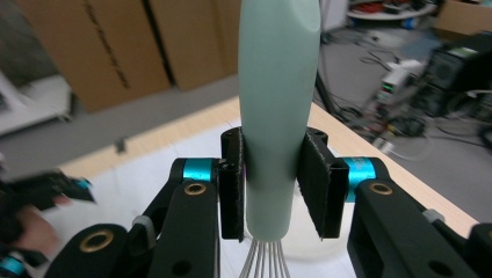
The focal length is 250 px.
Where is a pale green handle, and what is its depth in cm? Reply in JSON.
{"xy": [281, 22], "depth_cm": 6.9}
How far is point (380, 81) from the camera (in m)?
1.776
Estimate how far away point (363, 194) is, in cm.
6.7
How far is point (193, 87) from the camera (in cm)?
197.1
